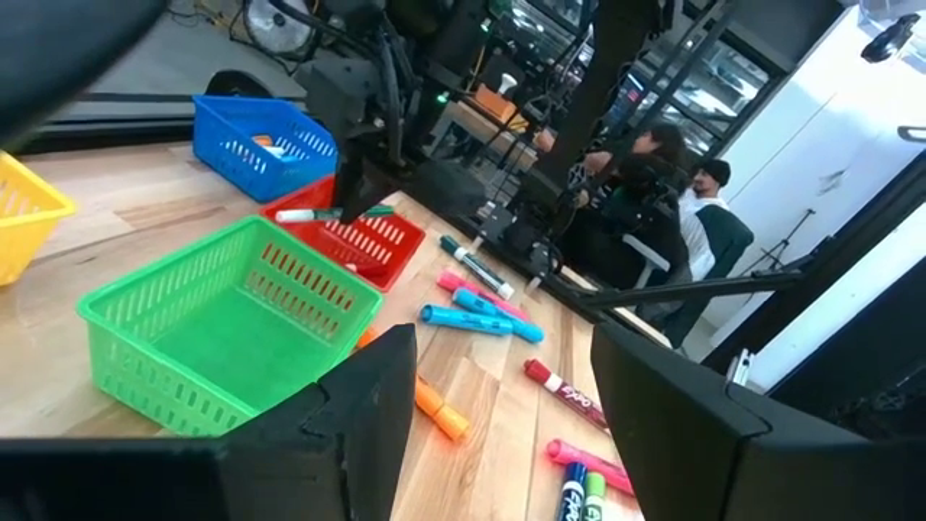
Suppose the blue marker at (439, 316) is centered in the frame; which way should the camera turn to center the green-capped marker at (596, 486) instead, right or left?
Right
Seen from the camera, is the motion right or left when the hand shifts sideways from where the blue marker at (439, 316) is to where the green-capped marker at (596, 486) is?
Right
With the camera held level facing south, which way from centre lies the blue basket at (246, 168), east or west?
East
